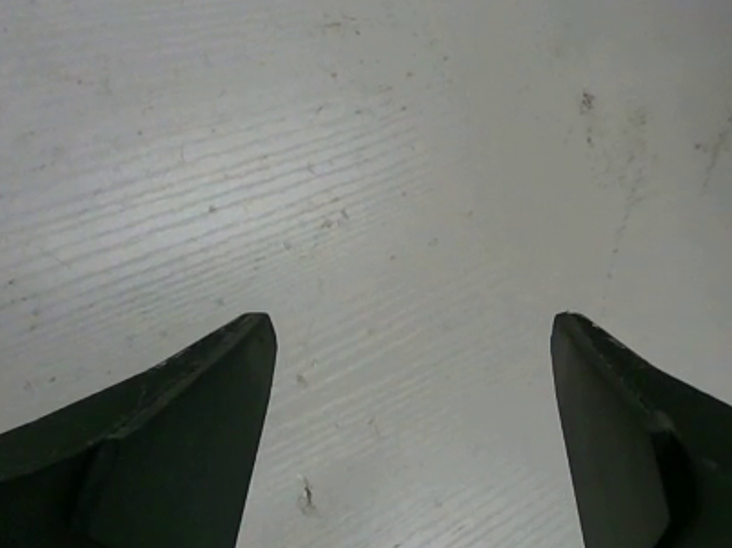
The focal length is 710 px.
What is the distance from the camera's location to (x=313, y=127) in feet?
0.802

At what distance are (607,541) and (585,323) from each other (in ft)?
0.138

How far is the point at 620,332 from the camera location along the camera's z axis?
11.09 inches

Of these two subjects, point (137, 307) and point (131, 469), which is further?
point (137, 307)

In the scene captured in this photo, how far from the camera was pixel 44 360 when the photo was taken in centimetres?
19.9

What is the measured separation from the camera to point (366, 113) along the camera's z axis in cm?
25.4

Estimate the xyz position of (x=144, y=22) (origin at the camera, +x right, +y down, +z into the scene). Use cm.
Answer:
(-7.0, -8.0, 22.8)

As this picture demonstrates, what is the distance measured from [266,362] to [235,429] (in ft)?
0.087

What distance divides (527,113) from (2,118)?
18.7cm

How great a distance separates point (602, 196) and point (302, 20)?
0.142 m

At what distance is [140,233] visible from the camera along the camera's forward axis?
0.706 ft

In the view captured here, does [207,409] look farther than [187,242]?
No

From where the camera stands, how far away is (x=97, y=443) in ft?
0.277

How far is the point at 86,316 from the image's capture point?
0.205 metres

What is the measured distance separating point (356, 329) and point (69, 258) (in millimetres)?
88

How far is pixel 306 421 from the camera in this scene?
0.734 ft

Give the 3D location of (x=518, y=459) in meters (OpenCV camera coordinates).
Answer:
(0.055, 0.067, 0.252)

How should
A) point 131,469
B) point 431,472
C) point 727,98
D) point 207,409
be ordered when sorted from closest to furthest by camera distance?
1. point 131,469
2. point 207,409
3. point 431,472
4. point 727,98

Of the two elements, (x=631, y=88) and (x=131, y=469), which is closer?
(x=131, y=469)

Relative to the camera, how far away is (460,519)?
0.238 meters

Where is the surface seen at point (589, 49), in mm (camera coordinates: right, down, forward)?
(100, -101, 307)

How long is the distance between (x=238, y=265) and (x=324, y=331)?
0.034 meters

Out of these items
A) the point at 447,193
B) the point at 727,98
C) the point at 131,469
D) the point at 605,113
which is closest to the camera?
the point at 131,469
